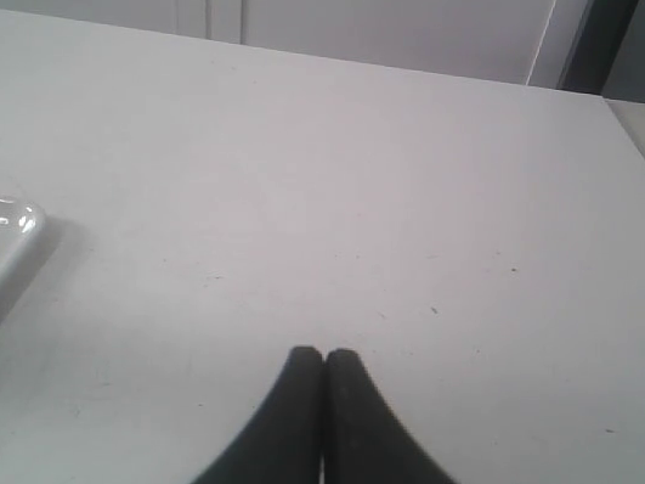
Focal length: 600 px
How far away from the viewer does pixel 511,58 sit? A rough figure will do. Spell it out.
one thousand ninety-one millimetres
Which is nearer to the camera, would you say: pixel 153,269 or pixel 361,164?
pixel 153,269
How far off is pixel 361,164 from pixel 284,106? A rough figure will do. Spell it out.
one hundred twenty-one millimetres
